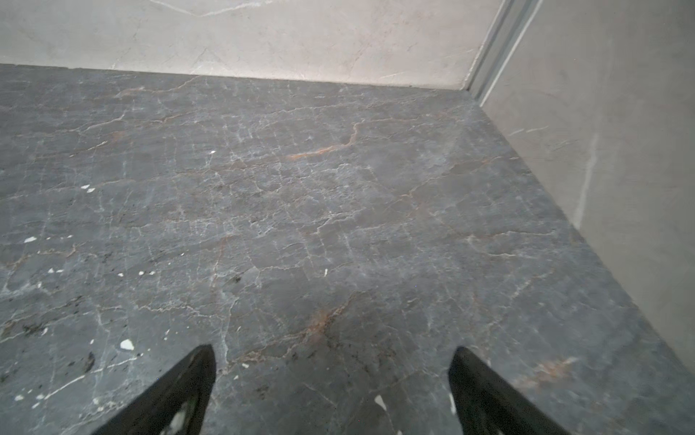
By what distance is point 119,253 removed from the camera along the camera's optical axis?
7.35 inches

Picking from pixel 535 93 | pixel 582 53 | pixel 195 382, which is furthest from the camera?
pixel 535 93

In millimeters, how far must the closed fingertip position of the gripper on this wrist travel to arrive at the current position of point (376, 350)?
84

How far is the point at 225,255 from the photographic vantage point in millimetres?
195

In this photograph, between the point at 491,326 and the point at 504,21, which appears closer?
the point at 491,326

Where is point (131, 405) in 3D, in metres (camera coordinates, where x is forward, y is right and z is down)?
(0.065, -0.054, 0.047)

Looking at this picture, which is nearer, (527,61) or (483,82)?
(527,61)

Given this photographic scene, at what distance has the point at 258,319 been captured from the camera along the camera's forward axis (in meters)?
0.169

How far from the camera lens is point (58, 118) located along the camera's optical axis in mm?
269

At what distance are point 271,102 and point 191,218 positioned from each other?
0.625 feet

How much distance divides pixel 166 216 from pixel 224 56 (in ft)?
0.904

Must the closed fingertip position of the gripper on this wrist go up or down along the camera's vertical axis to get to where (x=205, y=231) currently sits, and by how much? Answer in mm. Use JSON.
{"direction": "up", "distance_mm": 38}

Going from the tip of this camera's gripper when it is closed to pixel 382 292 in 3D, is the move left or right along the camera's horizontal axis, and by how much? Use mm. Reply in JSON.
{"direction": "right", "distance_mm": 38}

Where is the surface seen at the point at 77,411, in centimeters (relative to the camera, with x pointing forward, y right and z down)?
(13.3, -14.0, 10.0)

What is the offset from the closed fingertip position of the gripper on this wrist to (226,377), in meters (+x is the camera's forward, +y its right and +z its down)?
(0.054, -0.065, 0.042)

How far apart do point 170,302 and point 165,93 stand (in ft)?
0.894

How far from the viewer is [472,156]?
0.303 metres

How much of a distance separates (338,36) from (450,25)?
6.86 inches

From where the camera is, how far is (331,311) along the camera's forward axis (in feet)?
0.581

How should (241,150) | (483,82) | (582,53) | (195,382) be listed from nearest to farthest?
(195,382)
(241,150)
(582,53)
(483,82)

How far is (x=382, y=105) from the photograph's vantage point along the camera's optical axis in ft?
1.160

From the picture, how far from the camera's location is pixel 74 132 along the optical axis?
259 millimetres

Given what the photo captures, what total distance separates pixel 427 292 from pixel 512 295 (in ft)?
0.234

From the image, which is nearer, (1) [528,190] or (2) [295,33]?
(1) [528,190]

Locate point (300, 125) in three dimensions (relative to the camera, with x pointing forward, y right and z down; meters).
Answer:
(0.305, -0.042, -0.105)

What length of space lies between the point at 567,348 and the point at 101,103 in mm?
512

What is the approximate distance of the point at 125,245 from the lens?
0.191 m
